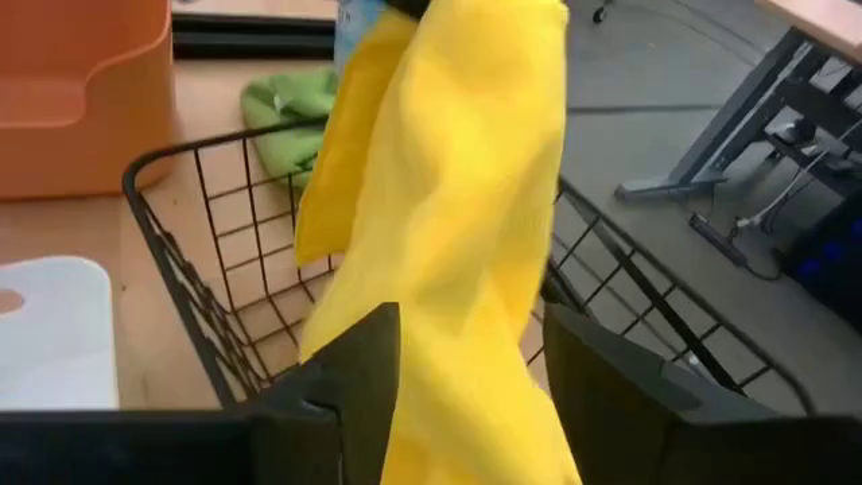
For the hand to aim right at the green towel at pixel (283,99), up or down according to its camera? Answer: Up
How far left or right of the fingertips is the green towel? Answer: Left 5.7 in
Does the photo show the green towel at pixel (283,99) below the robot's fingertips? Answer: No
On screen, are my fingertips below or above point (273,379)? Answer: Above
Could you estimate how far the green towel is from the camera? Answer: 15.1 in
